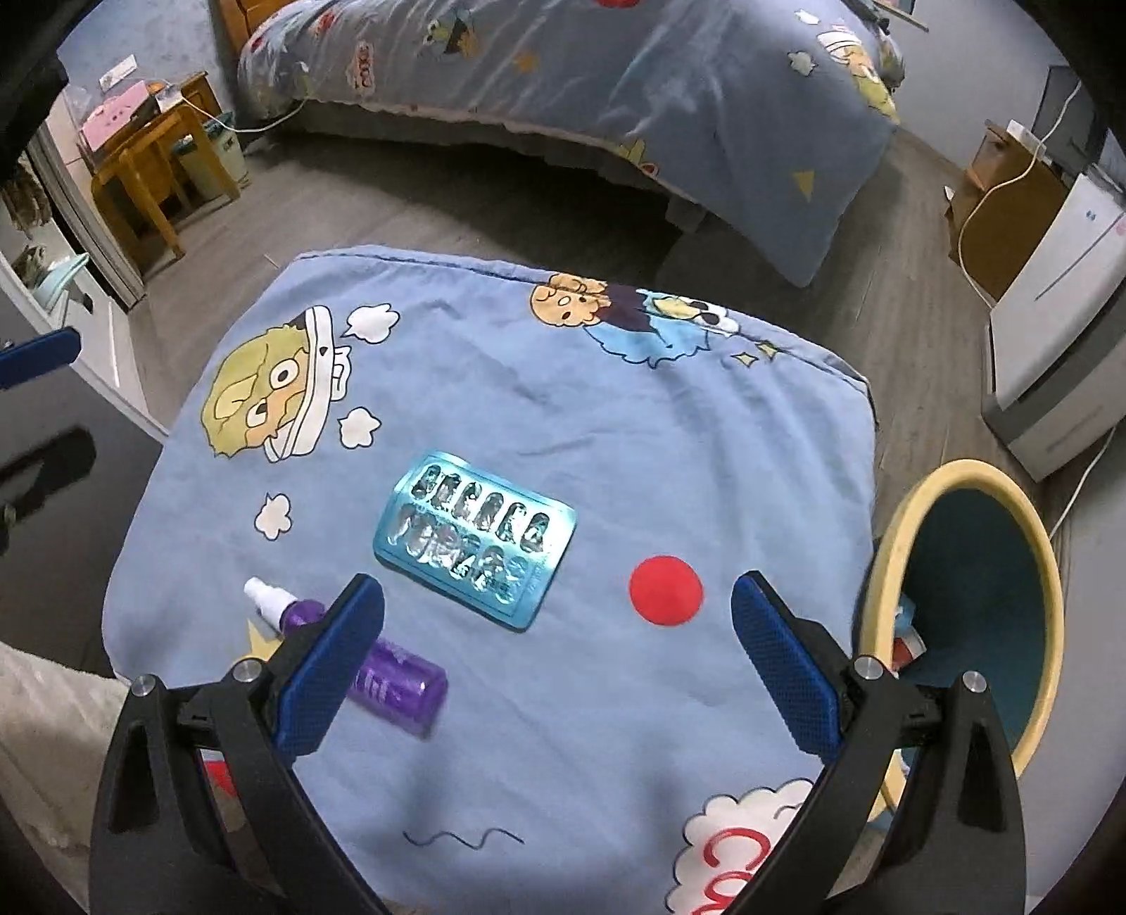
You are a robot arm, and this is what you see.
the light-blue foil blister pack @ column 478, row 538 to the cartoon-print cover @ column 697, row 433 dist: 13.6 centimetres
the light-blue foil blister pack est. width: 6.8 centimetres
range to the cartoon-print cover @ column 697, row 433: 24.2 centimetres
